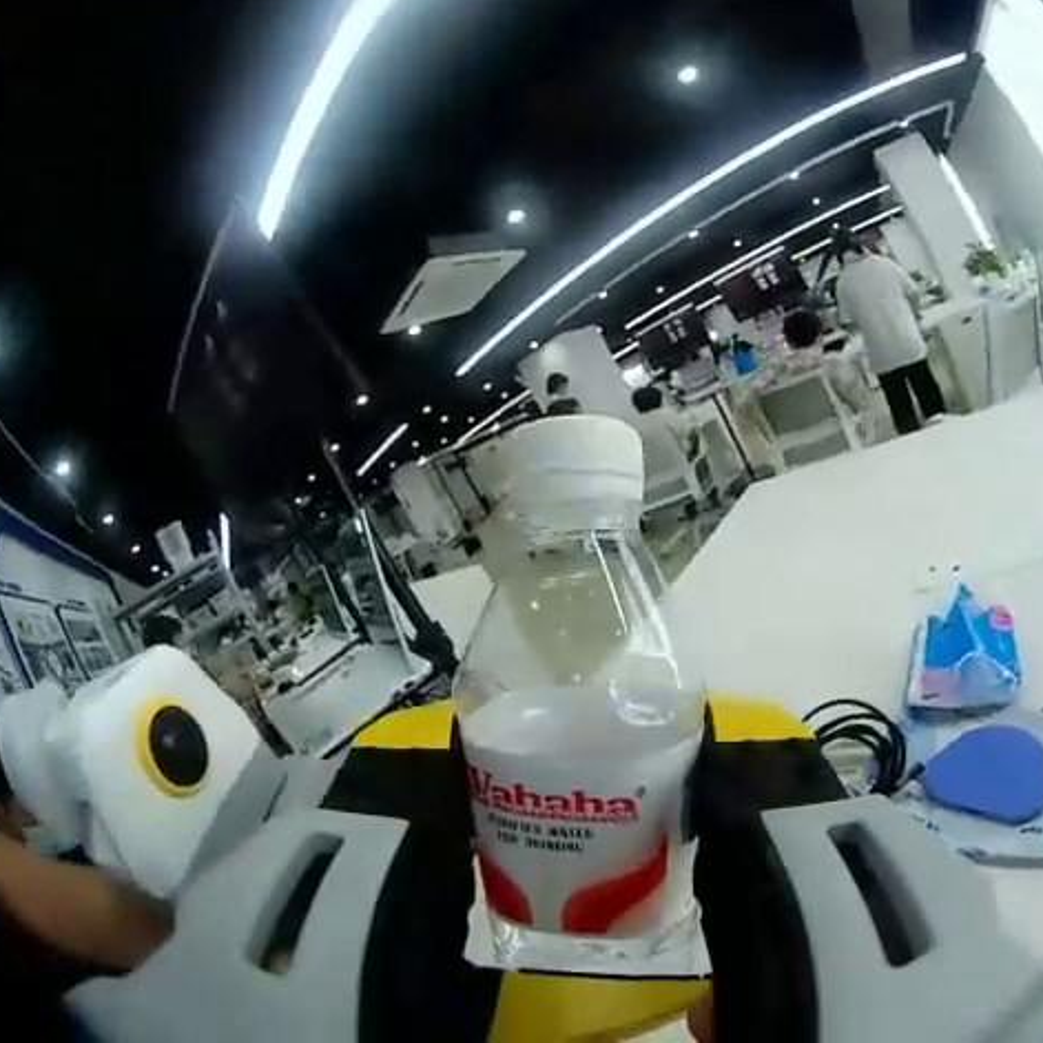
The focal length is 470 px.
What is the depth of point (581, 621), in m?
0.087
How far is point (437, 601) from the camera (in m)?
2.023
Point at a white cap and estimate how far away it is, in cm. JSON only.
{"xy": [563, 457], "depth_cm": 9.8}
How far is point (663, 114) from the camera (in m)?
2.445
